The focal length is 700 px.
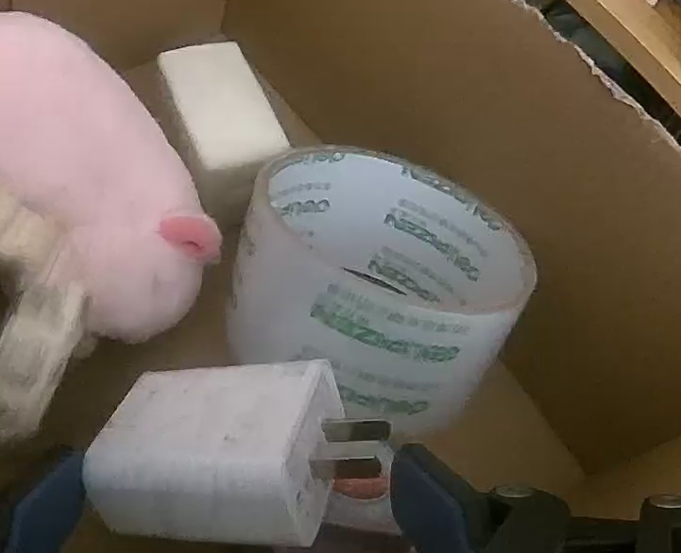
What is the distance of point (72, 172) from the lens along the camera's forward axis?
16.7cm

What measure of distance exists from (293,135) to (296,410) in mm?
159

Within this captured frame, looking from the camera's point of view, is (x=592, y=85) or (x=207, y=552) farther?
(x=207, y=552)

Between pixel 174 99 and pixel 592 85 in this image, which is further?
pixel 174 99

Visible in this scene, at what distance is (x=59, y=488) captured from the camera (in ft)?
0.360

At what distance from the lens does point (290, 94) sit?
272 mm

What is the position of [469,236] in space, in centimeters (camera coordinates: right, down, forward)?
(4.0, -1.2, 21.5)

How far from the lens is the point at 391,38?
21.3 centimetres

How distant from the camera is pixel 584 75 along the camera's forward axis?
16.9 cm

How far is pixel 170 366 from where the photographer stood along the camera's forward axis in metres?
0.214

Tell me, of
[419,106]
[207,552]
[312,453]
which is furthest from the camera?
[419,106]

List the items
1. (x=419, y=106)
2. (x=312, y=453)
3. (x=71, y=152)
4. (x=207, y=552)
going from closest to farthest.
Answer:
(x=312, y=453), (x=71, y=152), (x=207, y=552), (x=419, y=106)

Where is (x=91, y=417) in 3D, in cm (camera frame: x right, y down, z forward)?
(-7.5, 4.3, 20.2)

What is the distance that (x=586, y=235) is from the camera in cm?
19.1

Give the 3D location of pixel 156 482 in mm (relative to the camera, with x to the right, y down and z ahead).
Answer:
(-34, 39, 125)

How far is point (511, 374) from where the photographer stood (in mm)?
251

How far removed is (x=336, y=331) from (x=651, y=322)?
0.296 ft

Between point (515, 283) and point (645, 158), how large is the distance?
0.051 metres

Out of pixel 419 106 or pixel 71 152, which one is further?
pixel 419 106

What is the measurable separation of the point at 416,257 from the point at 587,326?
0.059 meters

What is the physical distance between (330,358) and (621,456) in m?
0.114

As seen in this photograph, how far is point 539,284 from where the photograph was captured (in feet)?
0.705

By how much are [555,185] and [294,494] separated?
0.116 meters
